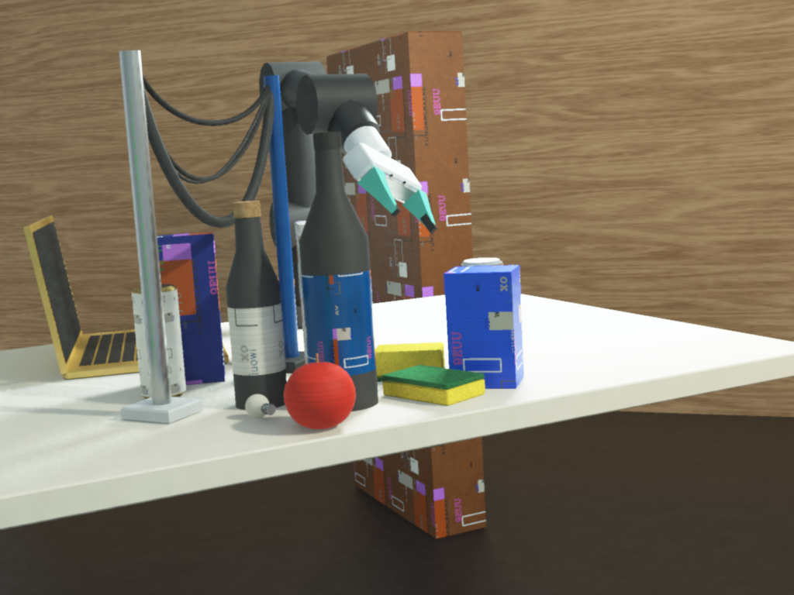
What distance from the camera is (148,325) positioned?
112.7 centimetres

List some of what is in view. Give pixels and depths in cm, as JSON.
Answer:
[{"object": "bulb", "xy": [259, 406], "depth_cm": 110.1}]

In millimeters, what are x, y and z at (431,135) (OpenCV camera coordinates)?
(102, -479, 3047)

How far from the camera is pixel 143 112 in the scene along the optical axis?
3.613 feet

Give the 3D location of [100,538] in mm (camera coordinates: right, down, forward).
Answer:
(-971, 788, 3381)

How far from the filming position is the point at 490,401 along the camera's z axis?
1.128 meters

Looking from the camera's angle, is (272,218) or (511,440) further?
(511,440)

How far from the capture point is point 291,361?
1344mm

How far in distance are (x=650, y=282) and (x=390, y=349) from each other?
11.099 ft

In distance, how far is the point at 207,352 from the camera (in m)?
1.305

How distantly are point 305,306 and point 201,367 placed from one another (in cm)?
24.5

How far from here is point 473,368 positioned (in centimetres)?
119.0

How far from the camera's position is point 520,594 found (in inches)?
108.84

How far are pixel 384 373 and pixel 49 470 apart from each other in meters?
0.432

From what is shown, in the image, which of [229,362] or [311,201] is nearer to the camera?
[229,362]

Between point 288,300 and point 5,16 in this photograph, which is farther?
point 5,16

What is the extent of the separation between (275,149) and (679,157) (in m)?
3.320

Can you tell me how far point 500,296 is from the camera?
116.9 centimetres
